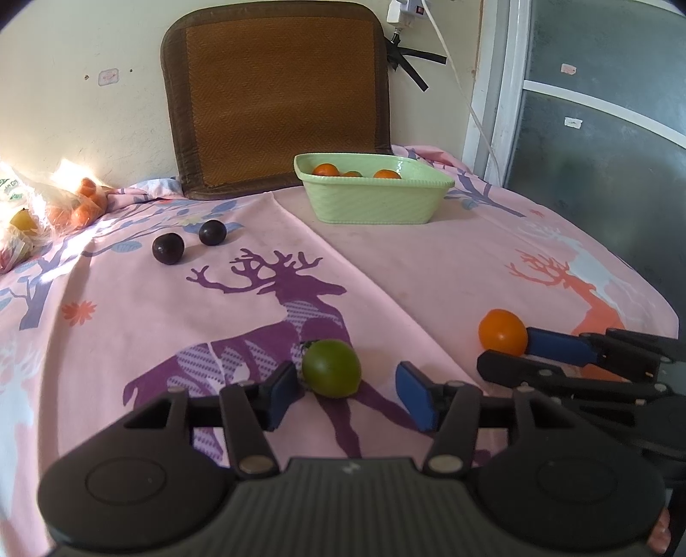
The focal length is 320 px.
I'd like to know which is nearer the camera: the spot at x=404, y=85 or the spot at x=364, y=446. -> The spot at x=364, y=446
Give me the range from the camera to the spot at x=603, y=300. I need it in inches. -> 10.2 in
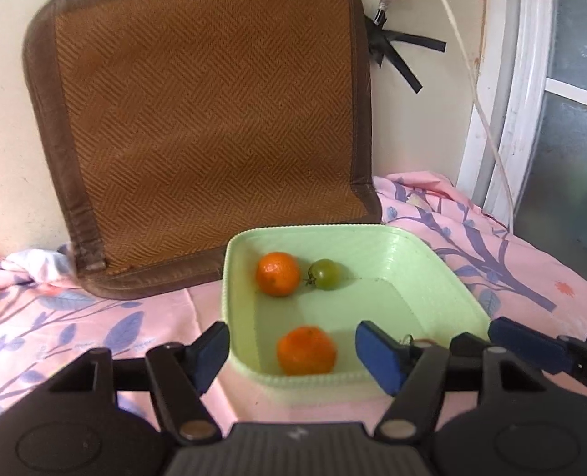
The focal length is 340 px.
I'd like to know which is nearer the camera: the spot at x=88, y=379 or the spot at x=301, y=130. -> The spot at x=88, y=379
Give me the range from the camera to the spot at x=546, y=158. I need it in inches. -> 16.9 in
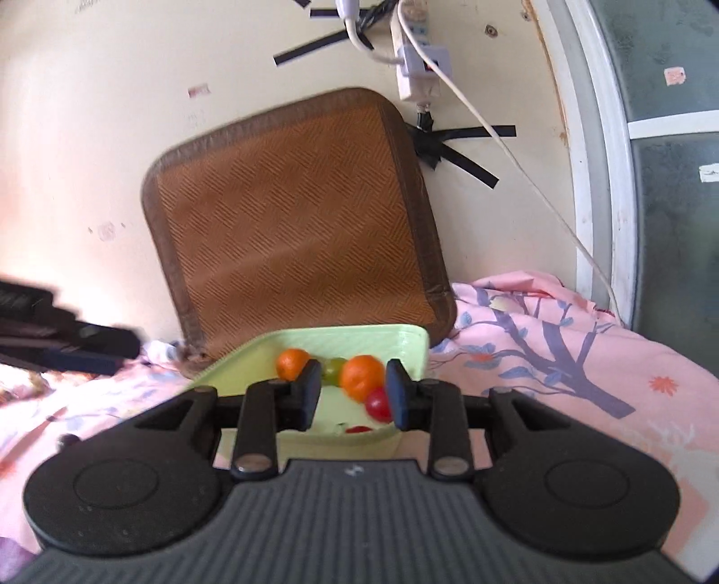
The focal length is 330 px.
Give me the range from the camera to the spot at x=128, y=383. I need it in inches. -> 14.5 in
